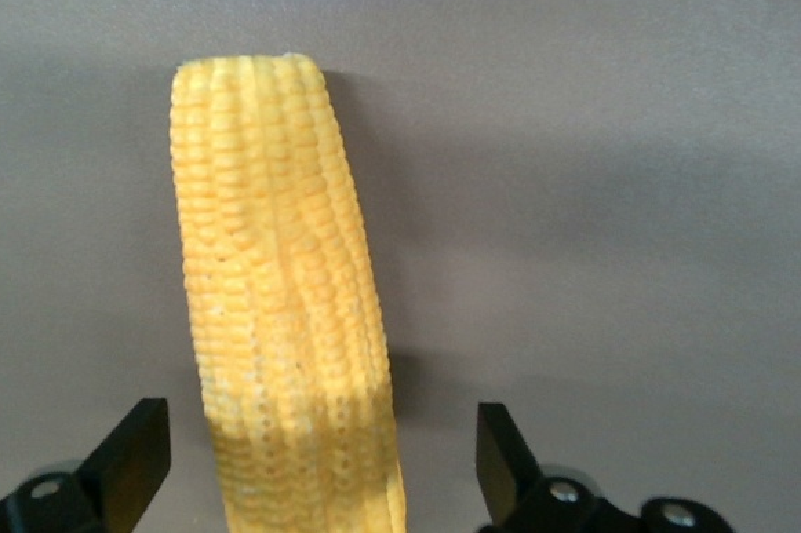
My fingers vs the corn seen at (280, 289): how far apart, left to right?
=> 8 mm left
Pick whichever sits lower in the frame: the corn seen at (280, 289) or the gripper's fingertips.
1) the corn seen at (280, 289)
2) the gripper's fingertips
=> 2)
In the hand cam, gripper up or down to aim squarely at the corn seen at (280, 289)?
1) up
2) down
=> 1)
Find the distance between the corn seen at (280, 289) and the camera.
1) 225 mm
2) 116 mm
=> 2)
